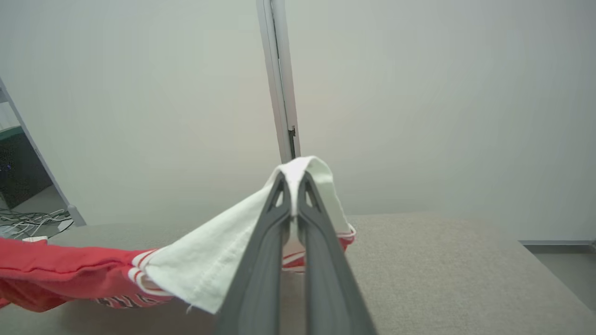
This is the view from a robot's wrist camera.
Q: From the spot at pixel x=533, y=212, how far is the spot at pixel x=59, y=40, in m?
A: about 1.604 m
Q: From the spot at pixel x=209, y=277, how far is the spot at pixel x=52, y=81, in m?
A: about 1.039 m
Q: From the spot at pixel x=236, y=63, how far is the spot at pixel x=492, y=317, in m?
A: about 0.733 m
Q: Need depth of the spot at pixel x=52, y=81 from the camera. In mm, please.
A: about 717 mm
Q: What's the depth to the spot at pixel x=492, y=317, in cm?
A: about 27.0 cm
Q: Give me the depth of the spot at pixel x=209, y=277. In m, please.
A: about 0.114 m
